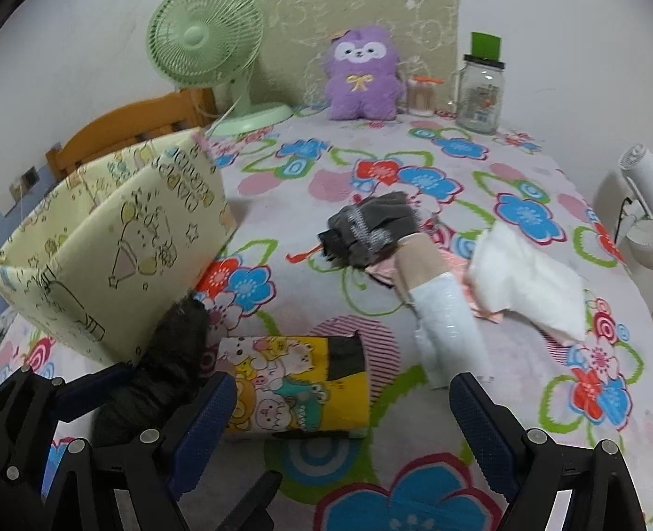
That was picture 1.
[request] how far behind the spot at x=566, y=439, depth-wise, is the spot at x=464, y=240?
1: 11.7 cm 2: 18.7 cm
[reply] 1: 11.7 cm
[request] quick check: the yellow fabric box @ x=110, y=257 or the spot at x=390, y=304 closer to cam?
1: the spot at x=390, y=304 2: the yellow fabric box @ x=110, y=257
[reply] 2: the yellow fabric box @ x=110, y=257
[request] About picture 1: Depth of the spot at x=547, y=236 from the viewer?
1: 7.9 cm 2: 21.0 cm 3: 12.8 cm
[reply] 2: 21.0 cm
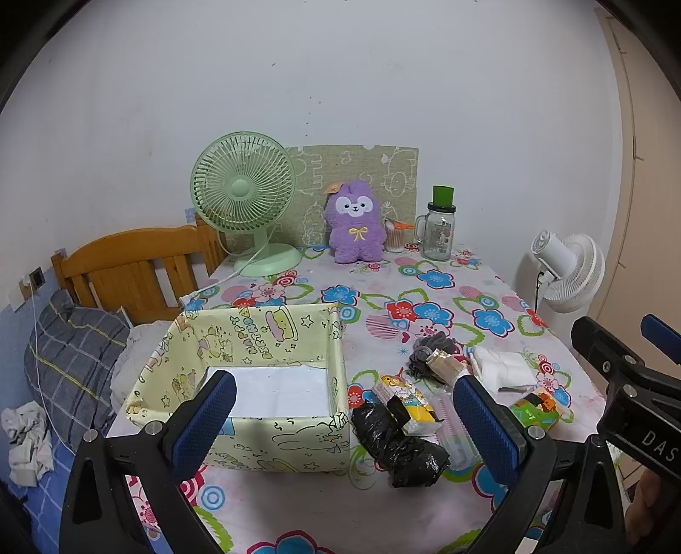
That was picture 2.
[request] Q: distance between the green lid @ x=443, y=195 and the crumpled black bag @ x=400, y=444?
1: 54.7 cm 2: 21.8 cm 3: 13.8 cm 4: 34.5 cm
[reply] 1: 54.7 cm
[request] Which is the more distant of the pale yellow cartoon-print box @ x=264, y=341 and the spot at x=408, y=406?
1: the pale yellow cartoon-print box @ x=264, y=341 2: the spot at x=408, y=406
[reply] 1: the pale yellow cartoon-print box @ x=264, y=341
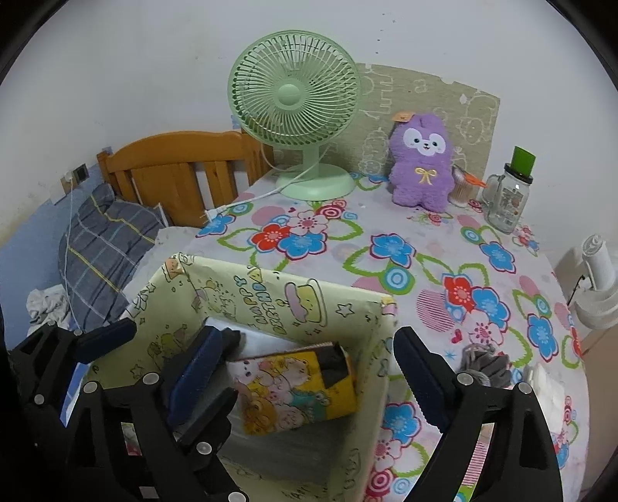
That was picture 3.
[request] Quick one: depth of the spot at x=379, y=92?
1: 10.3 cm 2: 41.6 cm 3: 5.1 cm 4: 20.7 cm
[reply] 2: 41.6 cm
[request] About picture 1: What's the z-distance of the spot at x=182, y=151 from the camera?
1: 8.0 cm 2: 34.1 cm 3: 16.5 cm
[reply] 3: 16.5 cm
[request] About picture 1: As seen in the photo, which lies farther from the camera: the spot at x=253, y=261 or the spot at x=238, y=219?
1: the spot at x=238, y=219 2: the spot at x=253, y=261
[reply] 1: the spot at x=238, y=219
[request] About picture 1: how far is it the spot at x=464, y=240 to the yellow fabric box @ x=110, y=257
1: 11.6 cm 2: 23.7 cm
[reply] 2: 23.7 cm
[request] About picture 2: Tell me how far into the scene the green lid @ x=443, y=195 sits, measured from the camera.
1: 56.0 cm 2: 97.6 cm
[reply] 1: 56.0 cm
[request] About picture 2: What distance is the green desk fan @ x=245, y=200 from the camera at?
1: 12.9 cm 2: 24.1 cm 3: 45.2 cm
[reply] 3: 45.2 cm
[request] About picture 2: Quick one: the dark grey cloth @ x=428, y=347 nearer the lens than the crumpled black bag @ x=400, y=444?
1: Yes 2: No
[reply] 2: No
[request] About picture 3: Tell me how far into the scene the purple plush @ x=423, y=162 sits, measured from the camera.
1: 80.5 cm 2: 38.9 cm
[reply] 2: 38.9 cm
